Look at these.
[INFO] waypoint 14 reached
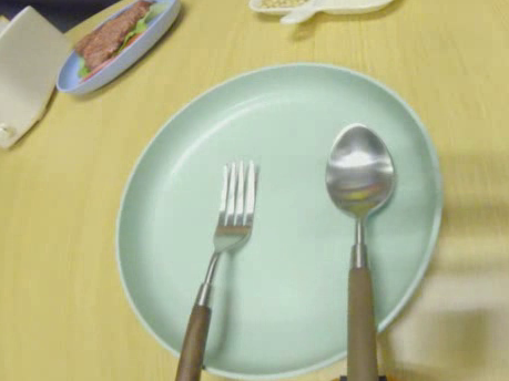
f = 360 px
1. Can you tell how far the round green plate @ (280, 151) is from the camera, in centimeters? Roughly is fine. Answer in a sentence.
It's roughly 23 centimetres from the lens.
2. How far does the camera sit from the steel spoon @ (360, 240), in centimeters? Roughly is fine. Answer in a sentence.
Its depth is about 17 centimetres.
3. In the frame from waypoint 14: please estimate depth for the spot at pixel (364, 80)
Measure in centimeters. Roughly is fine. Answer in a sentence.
The spot at pixel (364, 80) sits about 20 centimetres away.
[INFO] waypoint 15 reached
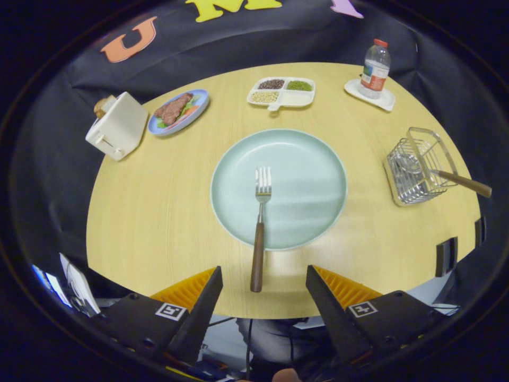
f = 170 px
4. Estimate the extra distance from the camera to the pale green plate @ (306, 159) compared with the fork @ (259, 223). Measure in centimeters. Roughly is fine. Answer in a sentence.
Depth difference is 5 centimetres.
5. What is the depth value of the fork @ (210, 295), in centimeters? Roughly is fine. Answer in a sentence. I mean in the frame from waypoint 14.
I'd say 18 centimetres.
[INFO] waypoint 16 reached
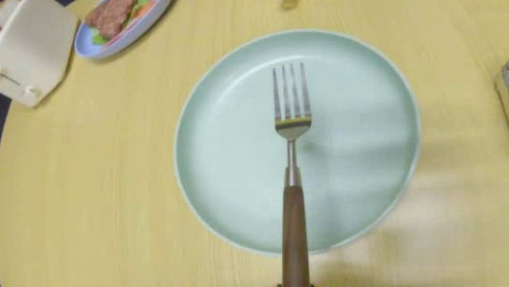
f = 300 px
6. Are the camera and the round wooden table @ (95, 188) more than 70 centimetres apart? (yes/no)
No
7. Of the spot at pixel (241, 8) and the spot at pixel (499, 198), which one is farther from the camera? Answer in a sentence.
It's the spot at pixel (241, 8).
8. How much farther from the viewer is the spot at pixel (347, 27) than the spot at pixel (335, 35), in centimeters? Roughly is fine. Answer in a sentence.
The spot at pixel (347, 27) is 4 centimetres farther back.
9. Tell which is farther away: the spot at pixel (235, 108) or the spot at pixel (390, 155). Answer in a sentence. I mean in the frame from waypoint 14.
The farther one is the spot at pixel (235, 108).
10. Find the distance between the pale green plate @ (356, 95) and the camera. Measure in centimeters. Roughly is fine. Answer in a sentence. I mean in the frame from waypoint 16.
Its depth is about 24 centimetres.
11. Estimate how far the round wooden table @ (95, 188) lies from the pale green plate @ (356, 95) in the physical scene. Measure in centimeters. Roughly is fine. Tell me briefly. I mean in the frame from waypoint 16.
approx 30 centimetres
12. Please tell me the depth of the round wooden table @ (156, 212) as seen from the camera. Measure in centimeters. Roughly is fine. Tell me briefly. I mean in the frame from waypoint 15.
About 29 centimetres.
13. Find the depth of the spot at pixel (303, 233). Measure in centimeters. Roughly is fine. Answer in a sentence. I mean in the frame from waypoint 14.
The camera is 20 centimetres from the spot at pixel (303, 233).
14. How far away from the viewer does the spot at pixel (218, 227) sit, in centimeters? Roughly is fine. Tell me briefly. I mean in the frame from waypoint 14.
Maybe 22 centimetres.
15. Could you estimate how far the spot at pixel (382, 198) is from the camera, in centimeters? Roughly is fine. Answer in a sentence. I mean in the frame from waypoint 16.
The camera is 20 centimetres from the spot at pixel (382, 198).
